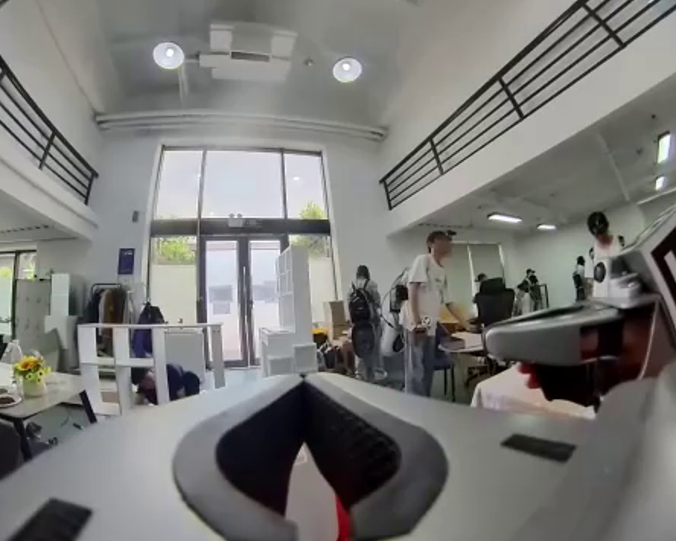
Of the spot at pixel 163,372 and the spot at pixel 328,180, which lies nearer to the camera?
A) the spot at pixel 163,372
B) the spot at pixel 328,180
A

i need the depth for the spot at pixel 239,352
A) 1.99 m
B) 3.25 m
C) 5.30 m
B

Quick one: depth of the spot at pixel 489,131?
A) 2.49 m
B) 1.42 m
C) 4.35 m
A

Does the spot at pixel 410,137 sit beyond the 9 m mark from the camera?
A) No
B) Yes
A

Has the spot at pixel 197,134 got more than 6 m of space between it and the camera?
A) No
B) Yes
A

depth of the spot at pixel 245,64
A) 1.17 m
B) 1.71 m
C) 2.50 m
C

